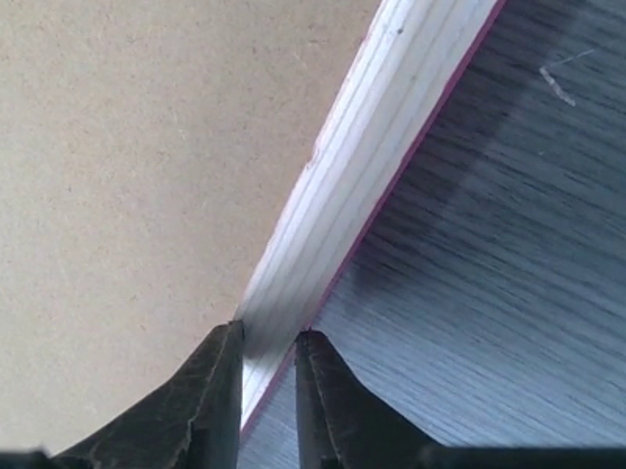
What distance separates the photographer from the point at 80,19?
144mm

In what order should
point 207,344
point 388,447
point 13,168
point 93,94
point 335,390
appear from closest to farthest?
point 388,447 < point 335,390 < point 207,344 < point 93,94 < point 13,168

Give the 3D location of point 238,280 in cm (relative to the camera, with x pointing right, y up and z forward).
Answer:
(-1.8, -1.1, 16.4)

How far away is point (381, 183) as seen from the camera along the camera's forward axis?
0.413 feet

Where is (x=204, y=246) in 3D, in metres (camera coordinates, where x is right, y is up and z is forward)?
(-0.027, -0.003, 0.163)

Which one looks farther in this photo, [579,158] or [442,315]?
[442,315]

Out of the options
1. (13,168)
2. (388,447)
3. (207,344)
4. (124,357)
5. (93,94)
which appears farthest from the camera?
(124,357)

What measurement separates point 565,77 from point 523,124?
0.034 ft

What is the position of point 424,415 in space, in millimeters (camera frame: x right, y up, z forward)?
(27, -44, 163)

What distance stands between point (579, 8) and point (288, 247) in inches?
2.62

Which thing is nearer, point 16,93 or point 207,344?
point 207,344

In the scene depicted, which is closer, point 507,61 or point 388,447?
point 388,447

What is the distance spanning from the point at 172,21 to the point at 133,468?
0.311 feet

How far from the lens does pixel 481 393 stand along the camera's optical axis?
153 mm

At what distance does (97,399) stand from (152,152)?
0.332 feet

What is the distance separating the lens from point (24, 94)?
0.16 m

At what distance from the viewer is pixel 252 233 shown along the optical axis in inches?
6.11

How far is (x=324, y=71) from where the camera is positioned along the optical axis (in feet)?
0.42

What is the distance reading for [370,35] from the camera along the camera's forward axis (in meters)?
0.12

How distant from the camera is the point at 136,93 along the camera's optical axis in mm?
148

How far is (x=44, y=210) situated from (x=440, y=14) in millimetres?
121

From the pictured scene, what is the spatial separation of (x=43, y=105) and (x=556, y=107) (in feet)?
0.38

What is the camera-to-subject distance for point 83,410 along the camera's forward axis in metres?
0.22
